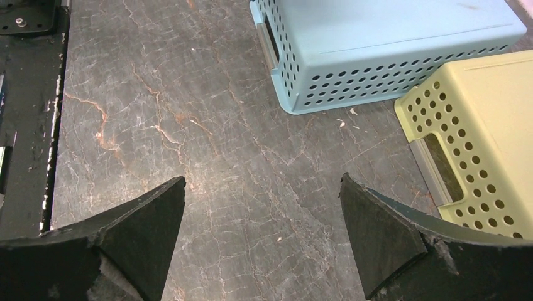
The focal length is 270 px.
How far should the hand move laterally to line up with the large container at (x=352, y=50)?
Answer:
Right by 3.5 inches.
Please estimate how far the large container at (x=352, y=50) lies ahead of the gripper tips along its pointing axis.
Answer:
About 6.8 inches.
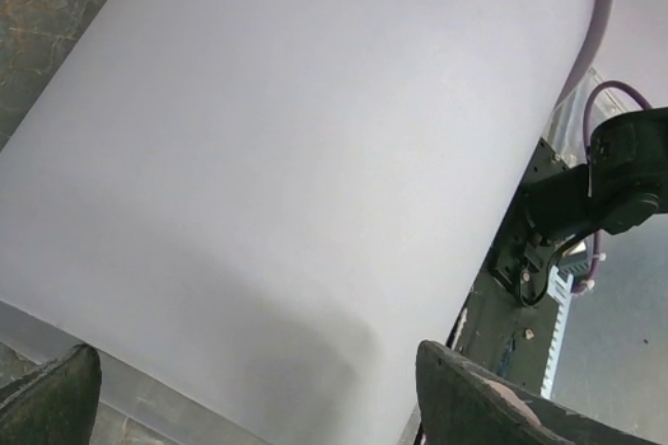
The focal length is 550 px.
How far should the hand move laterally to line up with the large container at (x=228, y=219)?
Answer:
Left by 0.3 inches.
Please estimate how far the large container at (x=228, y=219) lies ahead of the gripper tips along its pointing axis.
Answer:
About 1.0 inches.
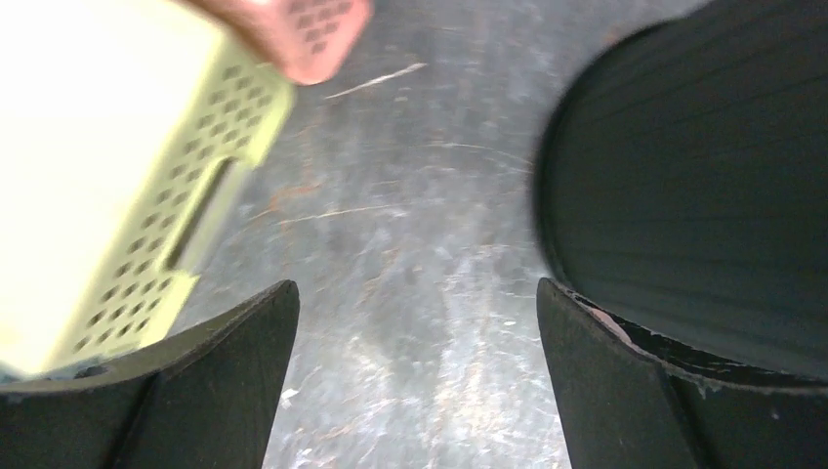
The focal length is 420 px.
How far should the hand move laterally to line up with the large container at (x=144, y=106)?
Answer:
Left by 5.0 inches.
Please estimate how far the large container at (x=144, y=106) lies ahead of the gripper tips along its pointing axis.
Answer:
About 3.6 inches.
